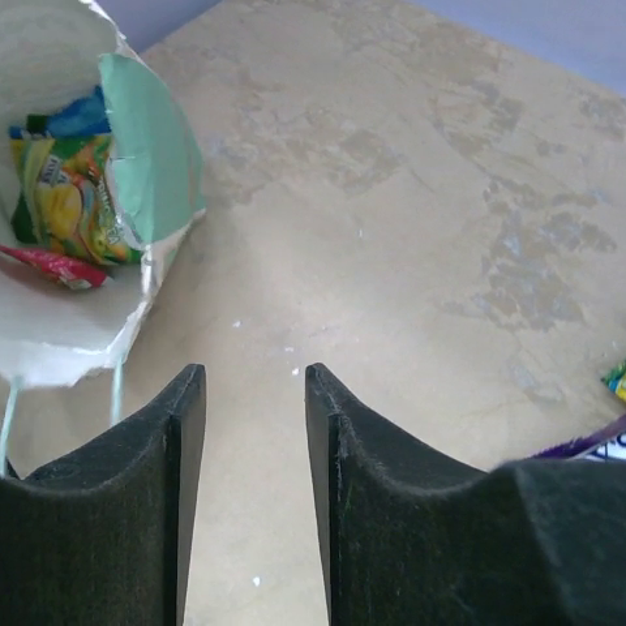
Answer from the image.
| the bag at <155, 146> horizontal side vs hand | left |
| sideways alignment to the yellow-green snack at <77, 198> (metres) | left: 0.16 |
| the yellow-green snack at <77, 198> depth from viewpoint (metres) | 0.44 |
